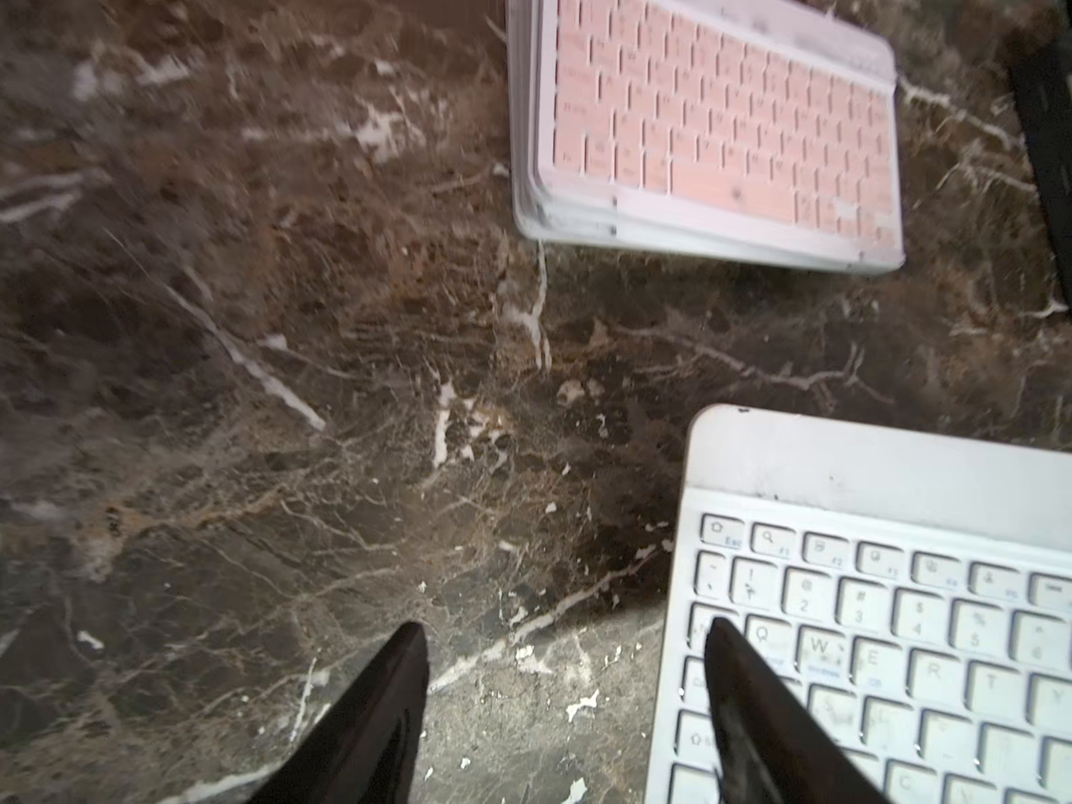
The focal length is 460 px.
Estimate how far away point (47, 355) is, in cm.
18.1
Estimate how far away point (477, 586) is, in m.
0.227
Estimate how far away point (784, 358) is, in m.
0.310
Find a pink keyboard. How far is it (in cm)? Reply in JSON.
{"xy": [693, 117], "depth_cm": 24.3}
